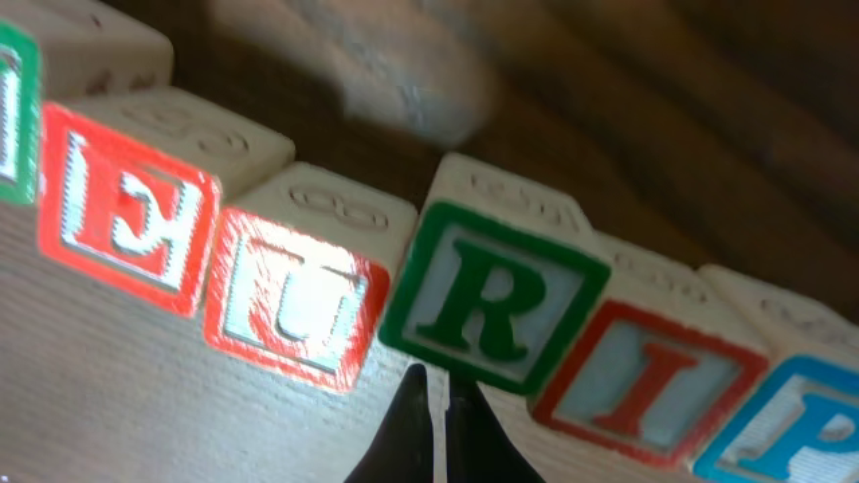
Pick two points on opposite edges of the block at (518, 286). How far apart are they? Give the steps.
True size ≈ 2.9 cm
Endpoints: (412, 245), (586, 312)
Size in the image = √((586 - 412)² + (312 - 245)²) = 186 px
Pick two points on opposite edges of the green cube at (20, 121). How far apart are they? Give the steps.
True size ≈ 2.8 cm
Endpoints: (20, 30), (20, 203)
Size in the image = 203 - 30 = 173 px
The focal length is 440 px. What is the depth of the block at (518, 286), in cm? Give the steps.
Depth = focal length × true size / size in the image = 440 × 2.9 / 186 = 6.9 cm
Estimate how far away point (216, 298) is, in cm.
7.5
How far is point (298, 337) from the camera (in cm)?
7.6
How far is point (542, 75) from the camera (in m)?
0.083
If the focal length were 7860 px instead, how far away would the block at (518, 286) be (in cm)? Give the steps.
Depth = focal length × true size / size in the image = 7860 × 2.9 / 186 = 122.5 cm
